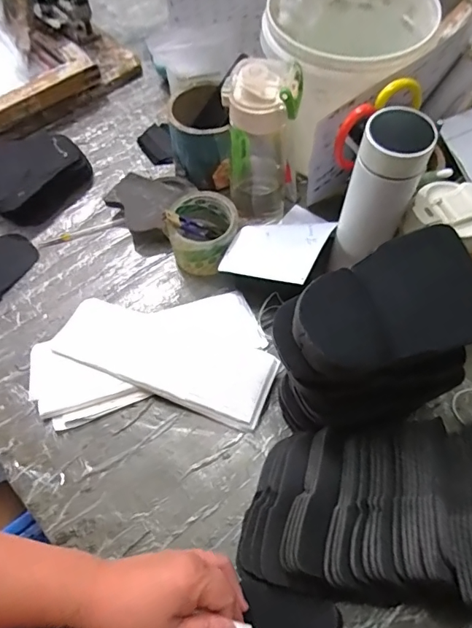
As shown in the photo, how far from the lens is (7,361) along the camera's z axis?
0.564 metres

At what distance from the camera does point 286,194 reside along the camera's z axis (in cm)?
65.3

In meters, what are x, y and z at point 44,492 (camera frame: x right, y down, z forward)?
(-0.204, 0.190, 0.485)

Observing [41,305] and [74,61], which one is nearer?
[41,305]

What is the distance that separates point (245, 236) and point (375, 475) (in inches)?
12.67

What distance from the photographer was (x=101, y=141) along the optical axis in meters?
0.760

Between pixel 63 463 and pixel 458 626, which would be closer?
pixel 458 626

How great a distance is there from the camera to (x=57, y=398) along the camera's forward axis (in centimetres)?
52.8

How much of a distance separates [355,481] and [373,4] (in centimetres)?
62.1

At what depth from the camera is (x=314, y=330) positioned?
0.357 m

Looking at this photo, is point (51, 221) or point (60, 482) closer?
point (60, 482)

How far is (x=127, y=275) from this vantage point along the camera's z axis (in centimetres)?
62.9

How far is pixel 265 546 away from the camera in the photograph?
0.423m

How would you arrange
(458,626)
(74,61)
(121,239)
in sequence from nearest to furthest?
(458,626) < (121,239) < (74,61)

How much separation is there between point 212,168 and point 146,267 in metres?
0.172

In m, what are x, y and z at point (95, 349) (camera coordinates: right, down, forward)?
(-0.168, 0.042, 0.552)

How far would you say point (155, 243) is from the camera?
0.646 metres

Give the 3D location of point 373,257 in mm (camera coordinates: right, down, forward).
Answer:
(114, -46, 382)

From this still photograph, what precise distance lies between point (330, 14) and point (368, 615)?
2.299 feet

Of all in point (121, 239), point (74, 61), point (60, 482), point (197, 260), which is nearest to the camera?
point (60, 482)

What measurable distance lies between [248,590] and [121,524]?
14.5cm

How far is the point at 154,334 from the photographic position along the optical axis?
567 millimetres
